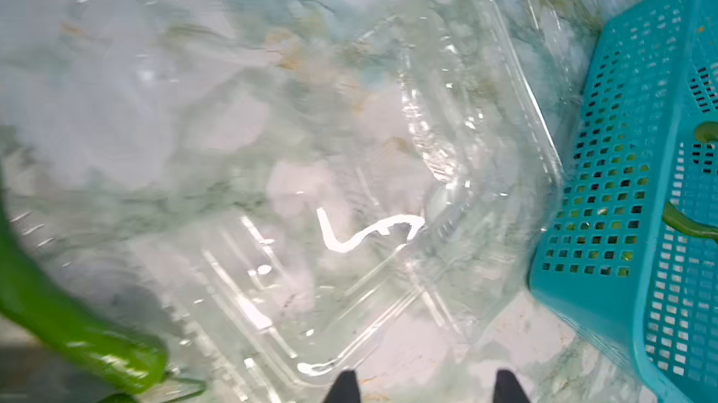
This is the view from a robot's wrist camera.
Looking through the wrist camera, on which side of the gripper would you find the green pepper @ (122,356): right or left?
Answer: left
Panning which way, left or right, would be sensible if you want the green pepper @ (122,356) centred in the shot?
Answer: left
